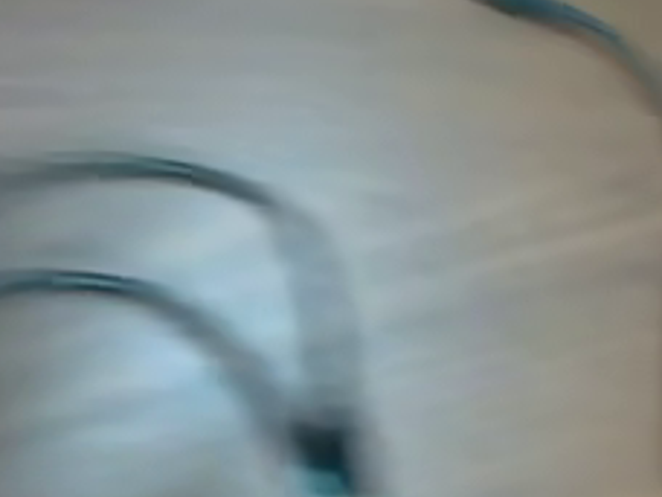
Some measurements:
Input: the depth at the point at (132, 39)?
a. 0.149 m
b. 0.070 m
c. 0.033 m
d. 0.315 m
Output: d
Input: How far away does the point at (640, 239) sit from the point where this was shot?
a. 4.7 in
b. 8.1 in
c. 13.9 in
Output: c
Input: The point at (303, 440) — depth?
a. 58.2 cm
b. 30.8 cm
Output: b
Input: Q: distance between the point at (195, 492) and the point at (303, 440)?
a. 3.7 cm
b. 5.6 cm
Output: a
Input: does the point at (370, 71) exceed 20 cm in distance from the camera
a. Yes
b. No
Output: a
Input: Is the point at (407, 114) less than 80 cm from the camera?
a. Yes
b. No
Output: a
